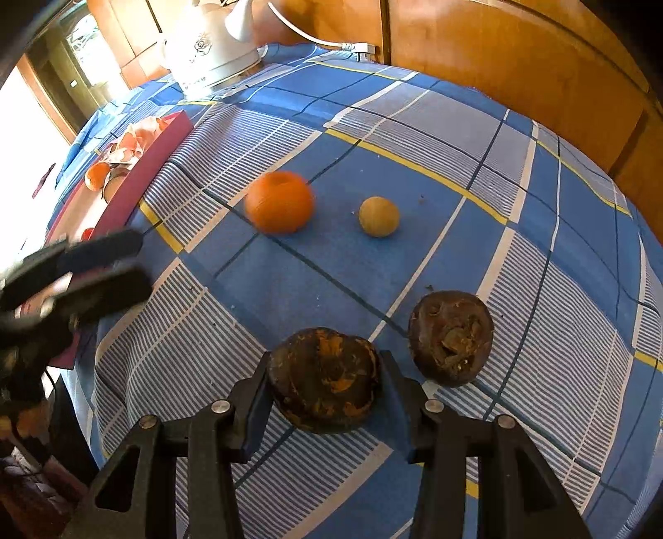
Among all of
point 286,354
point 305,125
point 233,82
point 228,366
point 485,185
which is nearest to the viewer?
point 286,354

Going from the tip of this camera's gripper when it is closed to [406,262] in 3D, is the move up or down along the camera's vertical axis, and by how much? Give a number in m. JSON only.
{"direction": "up", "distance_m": 0.052}

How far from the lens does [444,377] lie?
0.10 m

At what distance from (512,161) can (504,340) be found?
16.5 centimetres

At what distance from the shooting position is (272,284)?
5.64 inches

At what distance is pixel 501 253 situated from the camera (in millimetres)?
134

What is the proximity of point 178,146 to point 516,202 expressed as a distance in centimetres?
33.0

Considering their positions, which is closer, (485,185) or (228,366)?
(228,366)

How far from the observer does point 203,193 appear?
0.594 feet

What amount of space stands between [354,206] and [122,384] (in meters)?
0.20

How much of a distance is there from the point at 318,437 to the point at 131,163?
32.6cm

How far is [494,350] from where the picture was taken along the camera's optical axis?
114 mm

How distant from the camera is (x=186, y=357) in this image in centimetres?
13.0

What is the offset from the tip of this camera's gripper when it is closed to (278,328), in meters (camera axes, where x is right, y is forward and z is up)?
(-0.026, 0.004, 0.016)

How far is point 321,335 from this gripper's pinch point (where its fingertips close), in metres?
0.03

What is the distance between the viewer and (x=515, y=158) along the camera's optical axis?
16.3 centimetres

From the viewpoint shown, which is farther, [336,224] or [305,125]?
[305,125]

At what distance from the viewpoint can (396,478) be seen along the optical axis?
0.10 m

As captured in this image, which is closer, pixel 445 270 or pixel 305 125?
pixel 445 270

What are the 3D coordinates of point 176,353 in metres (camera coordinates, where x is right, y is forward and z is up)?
(-0.090, 0.131, -0.038)

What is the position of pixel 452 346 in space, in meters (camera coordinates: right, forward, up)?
(0.055, 0.099, -0.025)

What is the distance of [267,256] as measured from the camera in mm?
151

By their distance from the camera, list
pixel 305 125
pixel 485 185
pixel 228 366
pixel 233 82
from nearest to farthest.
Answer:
pixel 228 366
pixel 485 185
pixel 305 125
pixel 233 82

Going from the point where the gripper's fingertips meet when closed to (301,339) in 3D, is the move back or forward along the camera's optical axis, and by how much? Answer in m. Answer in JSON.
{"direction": "back", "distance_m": 0.027}

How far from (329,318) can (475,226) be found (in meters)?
0.11

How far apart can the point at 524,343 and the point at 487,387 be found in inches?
1.45

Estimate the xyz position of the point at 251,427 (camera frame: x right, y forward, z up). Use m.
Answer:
(-0.024, 0.071, -0.045)
